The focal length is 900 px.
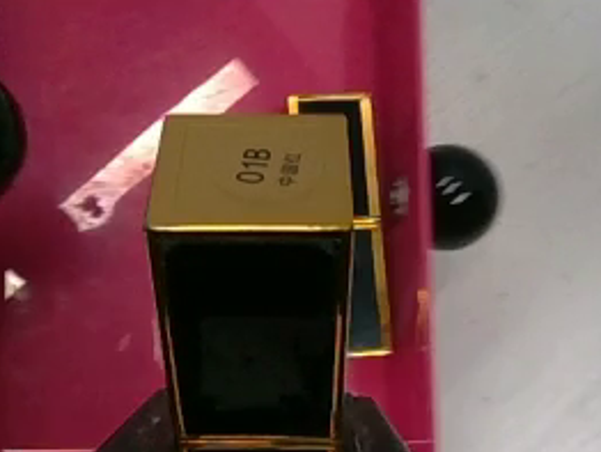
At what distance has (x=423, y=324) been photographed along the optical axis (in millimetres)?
243

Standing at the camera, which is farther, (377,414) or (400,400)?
(400,400)

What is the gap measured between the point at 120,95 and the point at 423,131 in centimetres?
9.1

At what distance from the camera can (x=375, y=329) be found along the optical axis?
24.4 cm

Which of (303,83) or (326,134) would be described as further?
(303,83)

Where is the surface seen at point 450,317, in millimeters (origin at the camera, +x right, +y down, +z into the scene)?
(55, 34, 328)

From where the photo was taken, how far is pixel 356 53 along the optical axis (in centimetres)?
27.8

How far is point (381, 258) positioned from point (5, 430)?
11.8 cm

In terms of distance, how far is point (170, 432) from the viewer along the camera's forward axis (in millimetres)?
120

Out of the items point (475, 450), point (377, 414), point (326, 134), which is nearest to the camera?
point (326, 134)

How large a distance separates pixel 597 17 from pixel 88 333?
22.2cm

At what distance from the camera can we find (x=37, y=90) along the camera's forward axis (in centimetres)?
26.9

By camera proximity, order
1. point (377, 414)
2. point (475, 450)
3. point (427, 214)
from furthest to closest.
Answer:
point (475, 450)
point (427, 214)
point (377, 414)

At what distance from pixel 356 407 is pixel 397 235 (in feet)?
0.403

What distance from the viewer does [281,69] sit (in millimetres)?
276

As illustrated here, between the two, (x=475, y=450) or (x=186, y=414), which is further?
(x=475, y=450)

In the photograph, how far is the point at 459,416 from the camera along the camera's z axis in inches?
12.68

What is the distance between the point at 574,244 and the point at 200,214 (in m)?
0.261

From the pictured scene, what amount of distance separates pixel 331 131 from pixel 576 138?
0.252 meters

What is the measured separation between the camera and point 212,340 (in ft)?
0.361

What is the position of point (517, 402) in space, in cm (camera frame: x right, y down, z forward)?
(7.9, 6.4, 32.3)

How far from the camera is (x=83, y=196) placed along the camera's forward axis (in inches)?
10.49

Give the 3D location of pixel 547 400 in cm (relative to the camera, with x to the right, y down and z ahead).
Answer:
(9.0, 6.4, 32.3)
